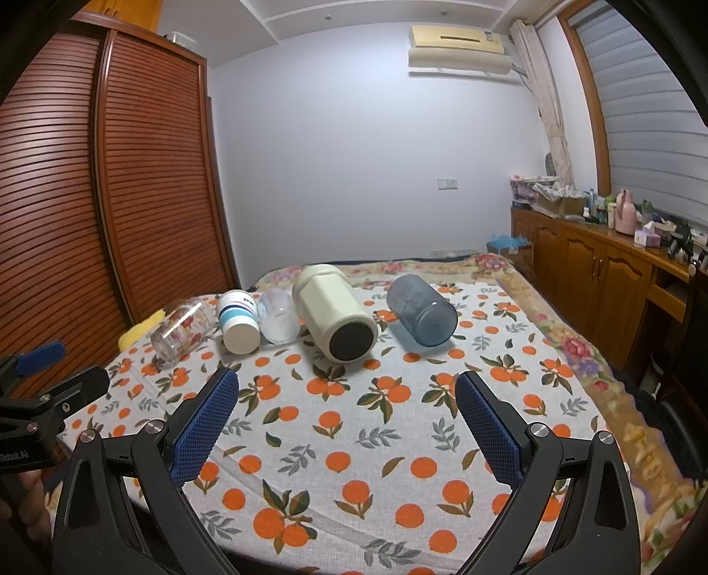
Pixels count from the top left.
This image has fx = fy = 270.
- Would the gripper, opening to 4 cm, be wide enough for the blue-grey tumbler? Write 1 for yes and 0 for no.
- 0
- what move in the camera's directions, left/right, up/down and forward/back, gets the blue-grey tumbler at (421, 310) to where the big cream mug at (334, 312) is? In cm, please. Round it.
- 10 cm to the left; 0 cm down; 2 cm back.
